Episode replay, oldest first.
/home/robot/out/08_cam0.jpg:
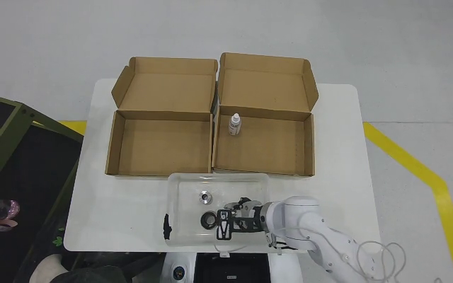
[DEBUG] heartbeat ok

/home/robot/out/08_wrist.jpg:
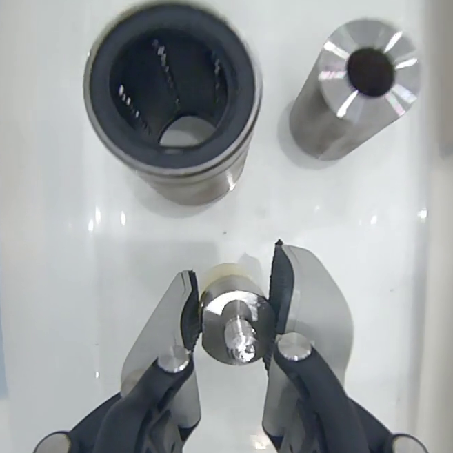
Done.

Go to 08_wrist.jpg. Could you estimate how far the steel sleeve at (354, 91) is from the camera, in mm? Depth: 114mm.
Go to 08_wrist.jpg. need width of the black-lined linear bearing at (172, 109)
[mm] Around 50mm, I'd say.
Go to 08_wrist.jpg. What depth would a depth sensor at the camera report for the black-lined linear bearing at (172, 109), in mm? 145mm, roughly.
